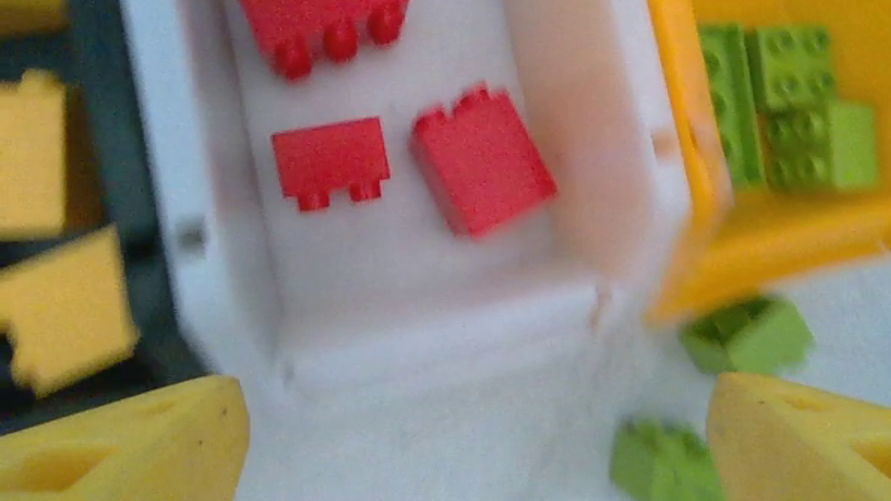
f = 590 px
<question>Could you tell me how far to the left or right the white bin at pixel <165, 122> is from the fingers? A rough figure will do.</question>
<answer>64mm to the left.</answer>
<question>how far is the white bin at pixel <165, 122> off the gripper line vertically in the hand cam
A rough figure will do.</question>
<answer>30mm up.</answer>
